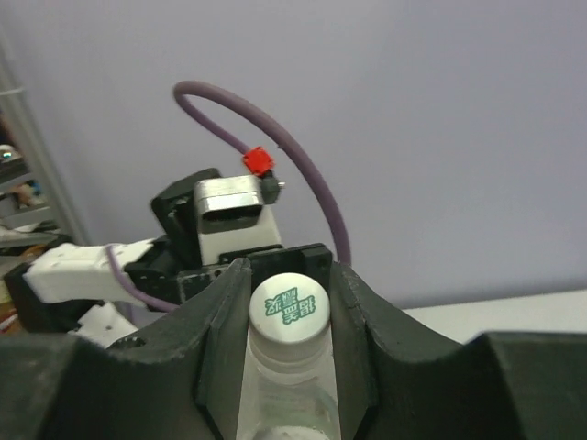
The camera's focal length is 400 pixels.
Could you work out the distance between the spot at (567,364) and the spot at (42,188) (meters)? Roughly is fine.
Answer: 0.79 m
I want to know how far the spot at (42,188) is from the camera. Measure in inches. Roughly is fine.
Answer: 27 in
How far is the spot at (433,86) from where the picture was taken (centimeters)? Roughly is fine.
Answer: 61 cm
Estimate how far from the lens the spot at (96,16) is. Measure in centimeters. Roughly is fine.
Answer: 56 cm
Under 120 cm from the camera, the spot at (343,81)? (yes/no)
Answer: Yes
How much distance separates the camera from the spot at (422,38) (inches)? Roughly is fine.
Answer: 23 in
